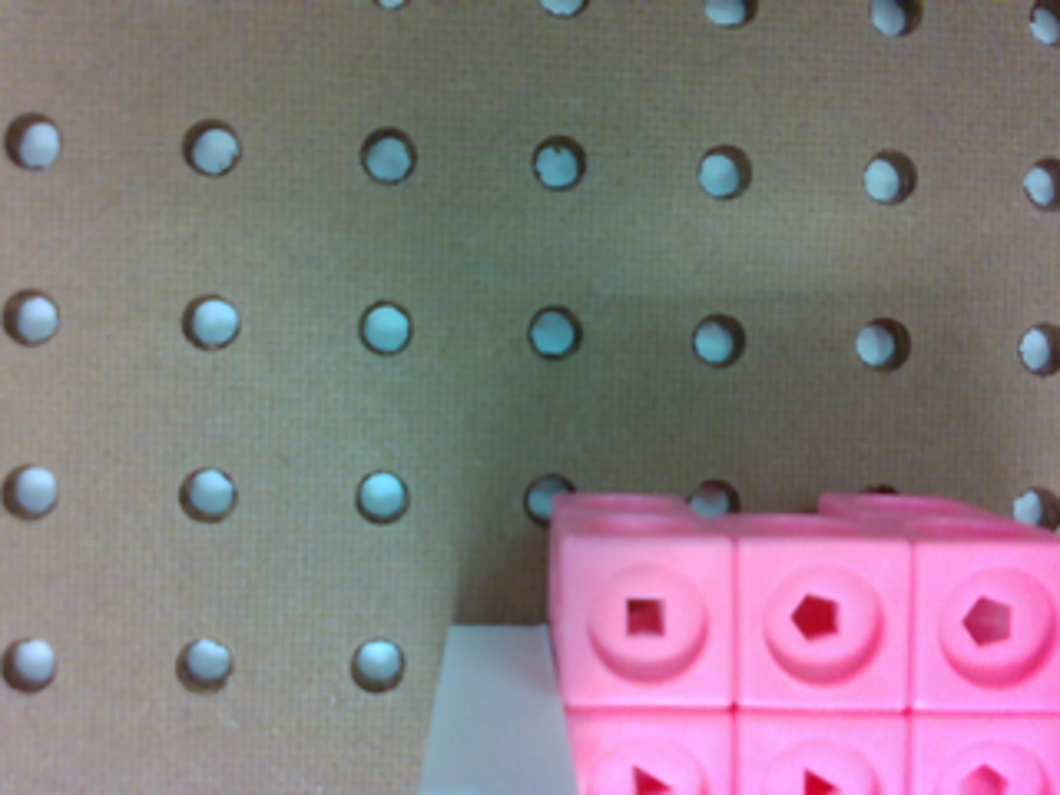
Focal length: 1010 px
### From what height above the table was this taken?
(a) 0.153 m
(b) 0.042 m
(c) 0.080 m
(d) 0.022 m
(a)

